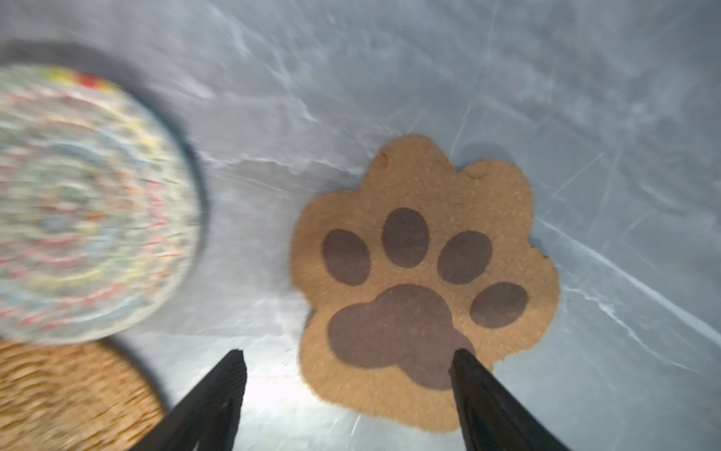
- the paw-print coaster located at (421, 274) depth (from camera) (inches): 4.4
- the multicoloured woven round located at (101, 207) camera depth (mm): 106
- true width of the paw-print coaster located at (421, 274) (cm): 12.3
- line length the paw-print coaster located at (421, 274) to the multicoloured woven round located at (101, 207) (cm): 13.9
